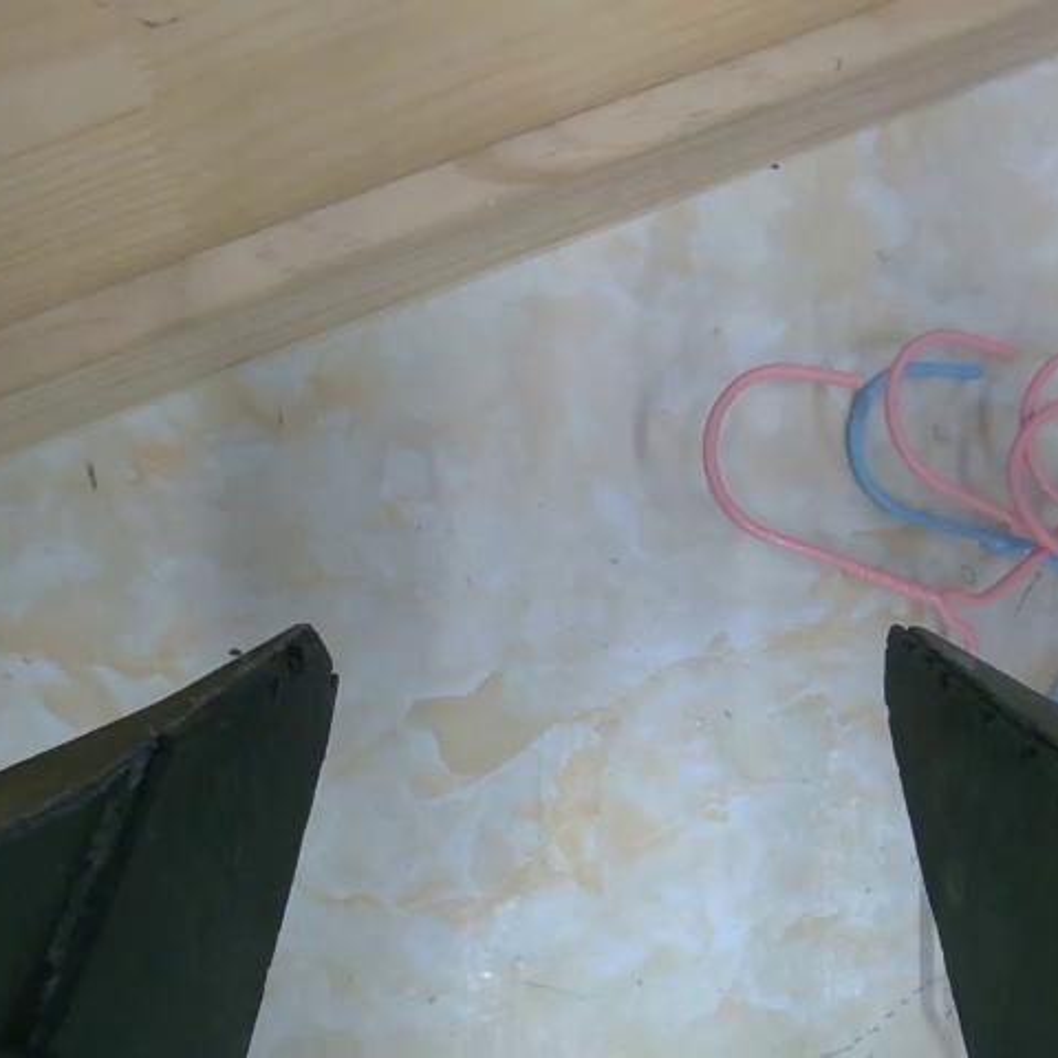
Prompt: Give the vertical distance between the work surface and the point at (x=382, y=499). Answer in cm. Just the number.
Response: 0.0

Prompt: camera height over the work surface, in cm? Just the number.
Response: 29.5

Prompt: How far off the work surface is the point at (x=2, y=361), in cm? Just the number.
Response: 5.2

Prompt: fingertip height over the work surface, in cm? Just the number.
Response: 14.6

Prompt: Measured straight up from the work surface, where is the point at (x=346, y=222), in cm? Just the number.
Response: 5.2

